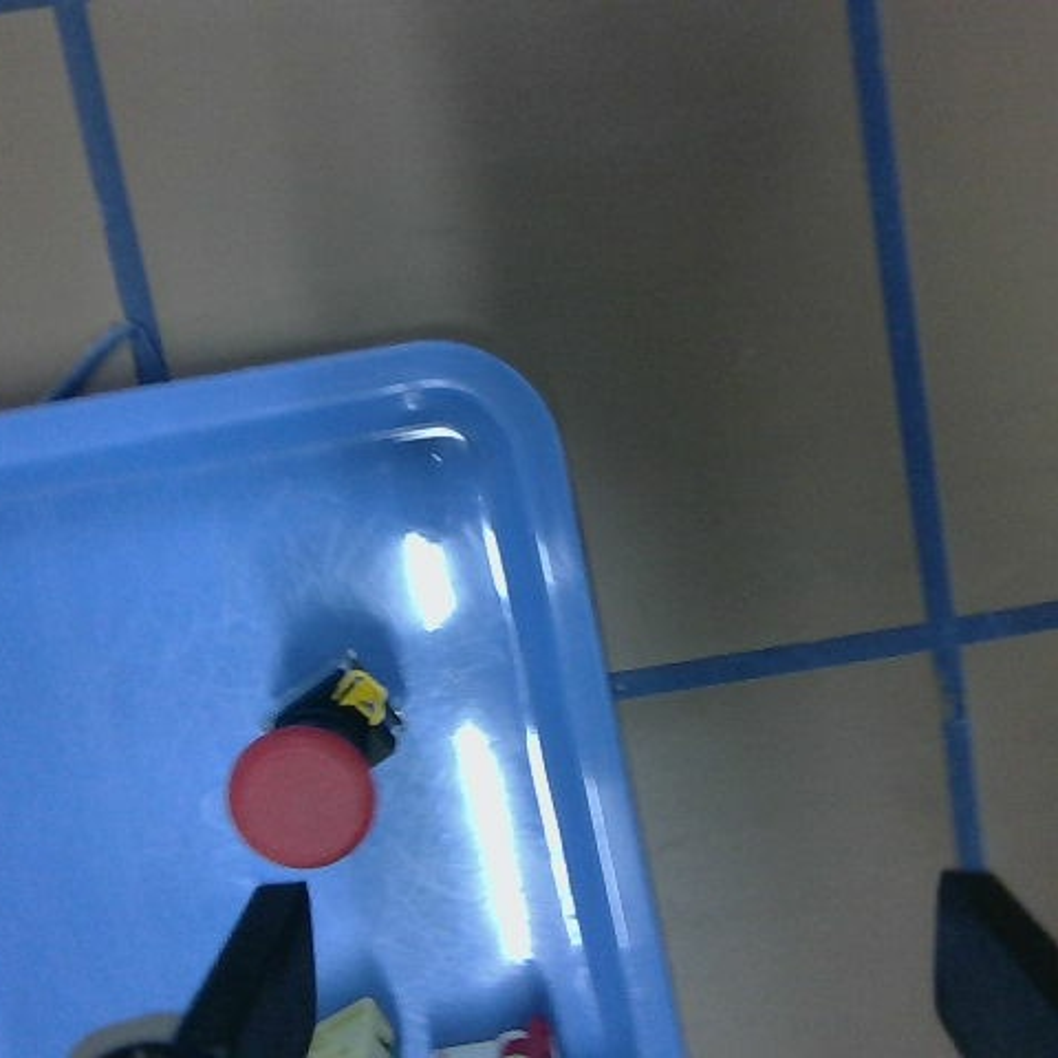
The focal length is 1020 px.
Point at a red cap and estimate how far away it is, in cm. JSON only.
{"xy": [298, 787], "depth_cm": 26.9}
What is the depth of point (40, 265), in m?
0.312
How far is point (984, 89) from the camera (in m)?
0.321
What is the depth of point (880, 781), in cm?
36.1
